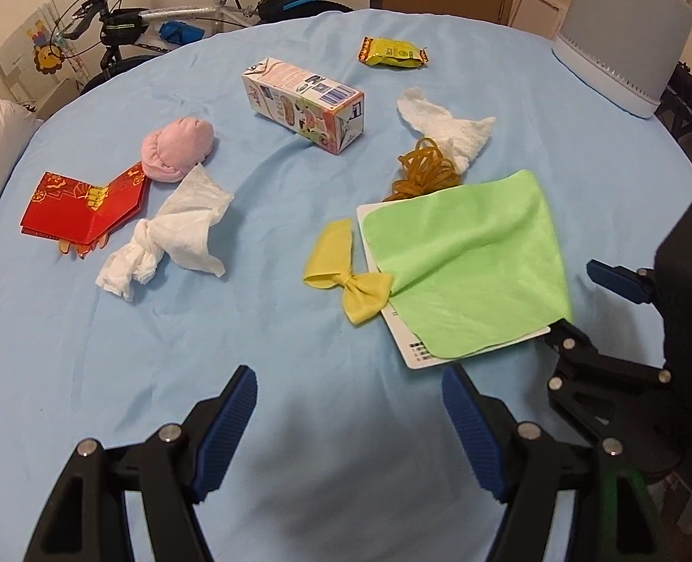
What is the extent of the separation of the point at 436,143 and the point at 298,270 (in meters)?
0.146

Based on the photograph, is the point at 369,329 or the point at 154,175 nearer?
the point at 369,329

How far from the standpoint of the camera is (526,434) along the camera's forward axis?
0.069 m

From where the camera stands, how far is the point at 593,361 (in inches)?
4.65

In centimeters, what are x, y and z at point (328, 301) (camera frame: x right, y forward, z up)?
(-1.1, 19.7, -1.3)

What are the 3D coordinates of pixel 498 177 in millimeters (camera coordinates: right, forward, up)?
(129, 235, 89)

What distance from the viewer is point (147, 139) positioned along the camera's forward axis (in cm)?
22.6

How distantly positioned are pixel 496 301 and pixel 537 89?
34.7 centimetres

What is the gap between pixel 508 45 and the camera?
378 mm

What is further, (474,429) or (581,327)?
(581,327)

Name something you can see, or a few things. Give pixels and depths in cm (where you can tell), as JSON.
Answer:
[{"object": "pink rolled cloth", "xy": [179, 149], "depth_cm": 22.9}, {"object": "grey bin", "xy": [626, 34]}, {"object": "red packet", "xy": [84, 206], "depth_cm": 24.4}, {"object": "yellow snack wrapper", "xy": [392, 53], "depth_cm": 30.2}, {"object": "yellow burst balloon", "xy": [347, 275], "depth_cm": 19.7}, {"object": "white card", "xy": [416, 354], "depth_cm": 15.4}]

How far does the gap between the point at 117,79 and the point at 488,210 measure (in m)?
0.738

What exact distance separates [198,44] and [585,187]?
0.671 meters

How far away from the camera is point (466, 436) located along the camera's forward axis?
9.0 centimetres

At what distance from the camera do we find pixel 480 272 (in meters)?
0.198

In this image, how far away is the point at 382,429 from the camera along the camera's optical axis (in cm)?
16.4

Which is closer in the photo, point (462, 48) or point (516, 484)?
point (516, 484)

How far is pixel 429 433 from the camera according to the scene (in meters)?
0.161
